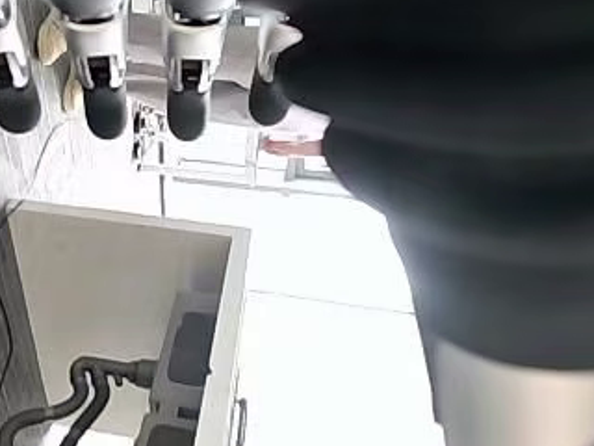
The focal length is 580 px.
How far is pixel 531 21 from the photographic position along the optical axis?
6.0cm

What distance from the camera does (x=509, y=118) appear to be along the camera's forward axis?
64 mm

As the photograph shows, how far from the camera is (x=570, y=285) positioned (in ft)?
0.223

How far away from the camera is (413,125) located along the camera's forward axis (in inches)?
2.73

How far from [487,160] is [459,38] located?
0.049 feet

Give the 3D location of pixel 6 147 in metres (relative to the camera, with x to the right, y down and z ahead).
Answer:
(-0.748, -0.192, 1.395)

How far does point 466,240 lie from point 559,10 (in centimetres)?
2.6

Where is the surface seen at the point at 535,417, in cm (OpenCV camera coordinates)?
(2.6, 2.1, 7.2)

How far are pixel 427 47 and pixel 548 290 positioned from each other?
2.9cm

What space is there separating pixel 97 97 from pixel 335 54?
0.123m

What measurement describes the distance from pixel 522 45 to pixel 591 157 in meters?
0.015

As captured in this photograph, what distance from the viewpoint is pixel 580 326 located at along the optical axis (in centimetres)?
6.8

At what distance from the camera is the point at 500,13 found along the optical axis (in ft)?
0.197

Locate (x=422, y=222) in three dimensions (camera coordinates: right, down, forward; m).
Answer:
(0.014, 0.000, 0.072)

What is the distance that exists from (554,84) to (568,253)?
0.018 metres

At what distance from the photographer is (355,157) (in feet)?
0.254

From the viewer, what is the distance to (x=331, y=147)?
8.3 cm

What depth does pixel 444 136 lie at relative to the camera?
0.226 ft
